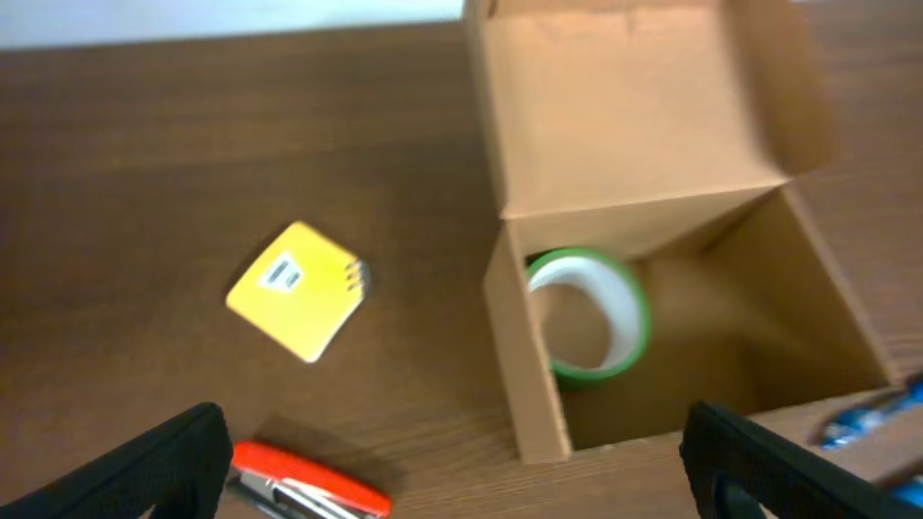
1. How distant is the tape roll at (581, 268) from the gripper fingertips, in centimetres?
Approx. 25.7cm
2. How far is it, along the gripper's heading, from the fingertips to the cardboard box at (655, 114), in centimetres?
Approx. 24.0cm
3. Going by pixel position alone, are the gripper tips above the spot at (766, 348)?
No
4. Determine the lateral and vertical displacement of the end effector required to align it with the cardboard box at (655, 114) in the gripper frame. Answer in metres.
0.125m right, then 0.025m up
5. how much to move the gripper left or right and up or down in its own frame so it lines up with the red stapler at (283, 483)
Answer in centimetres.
10.8cm left, then 17.3cm down
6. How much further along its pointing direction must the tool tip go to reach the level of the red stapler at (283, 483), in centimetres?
Approx. 12.2cm
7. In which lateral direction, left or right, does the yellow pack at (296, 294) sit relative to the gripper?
Left
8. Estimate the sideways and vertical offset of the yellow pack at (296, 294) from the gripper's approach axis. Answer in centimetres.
11.9cm left, then 9.8cm down
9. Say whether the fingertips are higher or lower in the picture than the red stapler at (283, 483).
Higher
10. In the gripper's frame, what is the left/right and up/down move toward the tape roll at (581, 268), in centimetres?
8.6cm right, then 8.1cm down
